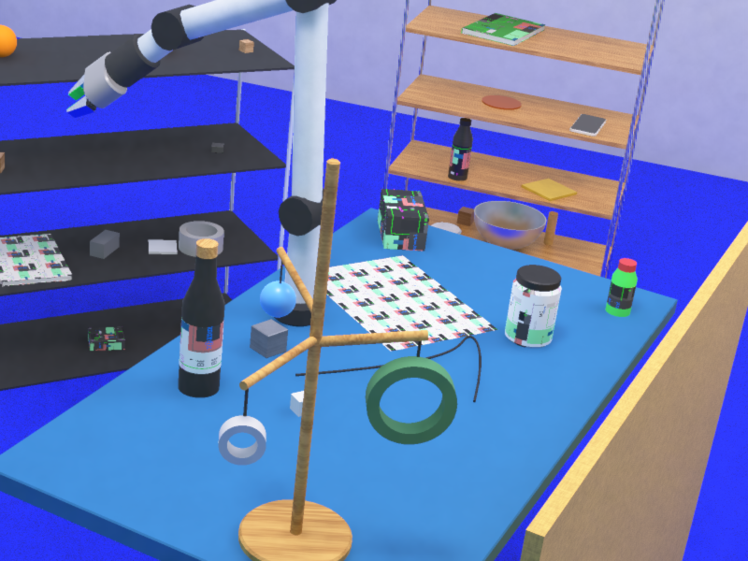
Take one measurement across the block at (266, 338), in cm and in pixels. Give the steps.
Real size ~ 5.4 cm
Endpoints: (251, 338), (286, 338)
Size in the image = 286 - 251 = 35 px
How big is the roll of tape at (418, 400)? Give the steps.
Real size ~ 10.5 cm
Endpoints: (366, 400), (456, 400)
Size in the image = 456 - 366 = 90 px
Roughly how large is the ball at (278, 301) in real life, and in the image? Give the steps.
Real size ~ 4.1 cm
Endpoints: (278, 281), (278, 316)
Size in the image = 316 - 281 = 35 px
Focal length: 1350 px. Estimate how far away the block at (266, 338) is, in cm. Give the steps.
Distance = focal length * real size / size in the image = 1350 * 5.4 / 35 = 208.3 cm
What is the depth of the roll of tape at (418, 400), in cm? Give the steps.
Distance = focal length * real size / size in the image = 1350 * 10.5 / 90 = 157.5 cm
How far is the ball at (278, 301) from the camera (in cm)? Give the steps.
Distance = focal length * real size / size in the image = 1350 * 4.1 / 35 = 158.1 cm
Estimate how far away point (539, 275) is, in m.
2.157
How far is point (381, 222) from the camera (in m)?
2.530
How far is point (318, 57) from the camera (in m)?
1.995
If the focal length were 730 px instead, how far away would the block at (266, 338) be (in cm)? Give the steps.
Distance = focal length * real size / size in the image = 730 * 5.4 / 35 = 112.6 cm
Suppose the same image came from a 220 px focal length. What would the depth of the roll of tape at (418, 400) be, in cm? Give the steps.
Distance = focal length * real size / size in the image = 220 * 10.5 / 90 = 25.7 cm
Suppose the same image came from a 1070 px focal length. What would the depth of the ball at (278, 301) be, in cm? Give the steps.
Distance = focal length * real size / size in the image = 1070 * 4.1 / 35 = 125.3 cm
